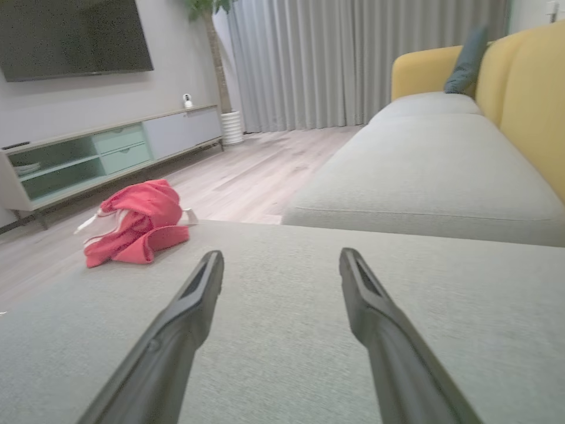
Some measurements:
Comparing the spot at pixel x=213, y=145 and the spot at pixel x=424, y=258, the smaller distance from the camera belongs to the spot at pixel x=424, y=258.
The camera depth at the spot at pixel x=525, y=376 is 0.6ft.
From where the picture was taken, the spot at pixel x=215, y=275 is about 0.3ft away.
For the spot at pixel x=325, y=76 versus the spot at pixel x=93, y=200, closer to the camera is the spot at pixel x=93, y=200.
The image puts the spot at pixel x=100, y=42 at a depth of 7.6ft.
